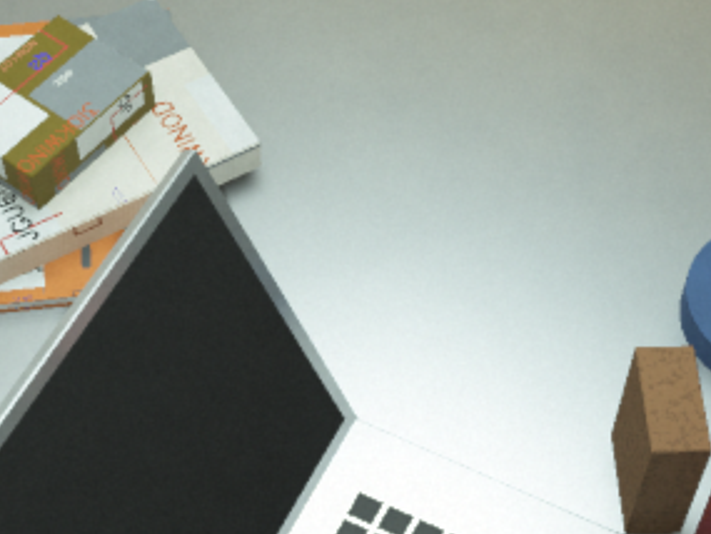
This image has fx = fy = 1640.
What distance is the box located at 48,111 from the camera at? (in cm)
101.8
hey which is further back, the spot at 377,507 or the spot at 522,83
spot at 522,83
Estimate the camera's range to the spot at 108,522. (in cm)
79.0
Which of the two, the spot at 400,412 or the spot at 183,328, is further from the camera?
spot at 400,412
Estimate depth: the spot at 682,298. (in cm)
101.0
